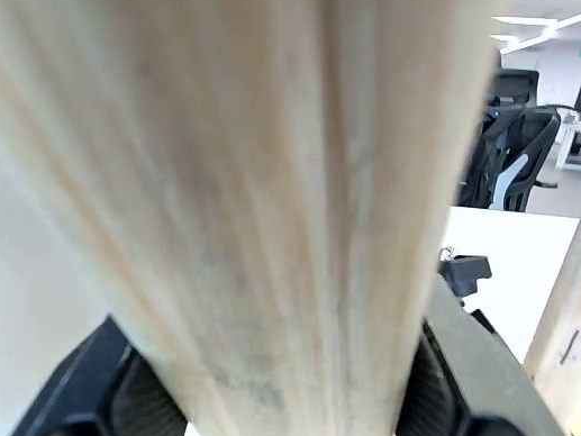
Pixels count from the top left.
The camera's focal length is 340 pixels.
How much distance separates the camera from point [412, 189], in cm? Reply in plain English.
Point [412, 189] is at a depth of 6 cm.
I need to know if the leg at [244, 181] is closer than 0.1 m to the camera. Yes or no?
Yes
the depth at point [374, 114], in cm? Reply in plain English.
Measured from the camera, point [374, 114] is 6 cm away.
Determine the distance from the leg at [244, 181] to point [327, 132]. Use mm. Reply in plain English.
The direct distance between the leg at [244, 181] and point [327, 132] works out to 17 mm.
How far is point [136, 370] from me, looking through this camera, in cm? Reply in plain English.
Relative to the camera, point [136, 370] sits at a depth of 6 cm.
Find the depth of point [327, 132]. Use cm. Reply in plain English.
Measured from the camera, point [327, 132] is 6 cm away.
